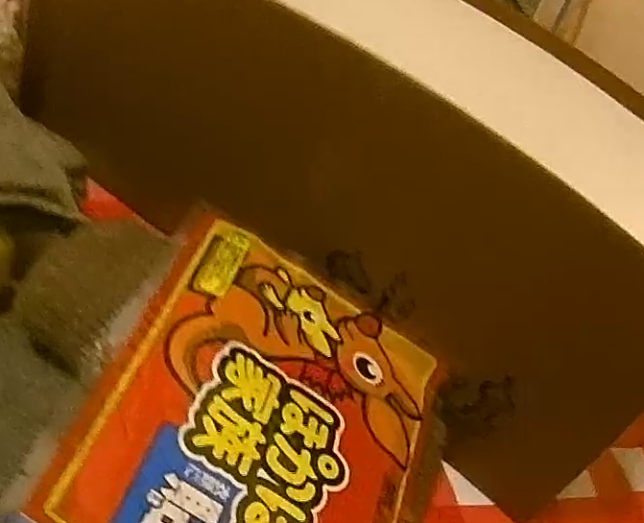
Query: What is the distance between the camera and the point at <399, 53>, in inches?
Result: 18.6 in
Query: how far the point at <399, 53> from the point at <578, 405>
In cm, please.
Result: 30.6 cm
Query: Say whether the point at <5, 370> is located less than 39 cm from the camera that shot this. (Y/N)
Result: Y
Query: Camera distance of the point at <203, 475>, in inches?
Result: 6.8 in
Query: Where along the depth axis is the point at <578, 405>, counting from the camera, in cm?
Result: 23.2 cm
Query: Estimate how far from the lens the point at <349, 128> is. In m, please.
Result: 0.242 m
